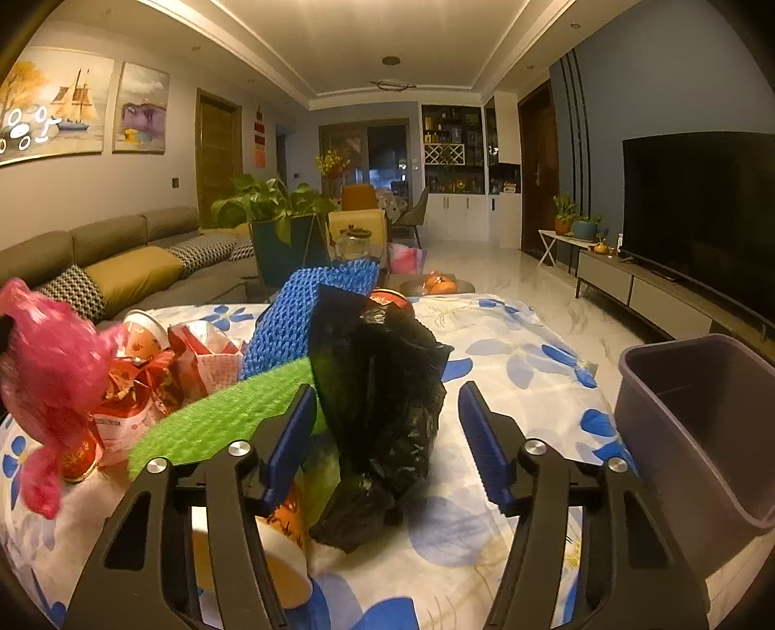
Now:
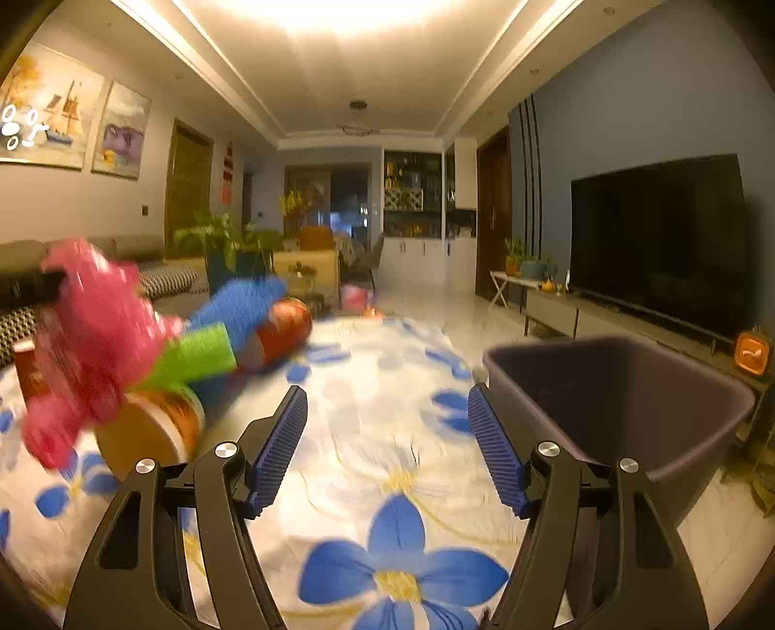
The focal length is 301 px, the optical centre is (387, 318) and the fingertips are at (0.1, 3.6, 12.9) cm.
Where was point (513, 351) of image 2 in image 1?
[637, 353]
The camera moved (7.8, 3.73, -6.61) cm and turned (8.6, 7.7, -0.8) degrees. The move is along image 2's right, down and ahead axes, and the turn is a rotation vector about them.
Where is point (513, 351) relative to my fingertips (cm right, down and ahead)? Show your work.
Same point in image 1: (637, 353)
Lens distortion: too large to triangulate
Depth ≈ 29.1 cm
Right of the camera ≈ 13.0 cm
Down from the camera ≈ 3.4 cm
Offset = (right, down, depth) − fingertips = (13.0, 3.4, 29.1) − (0.1, 3.6, 12.9) = (12.9, -0.2, 16.2) cm
Between the fingers? no
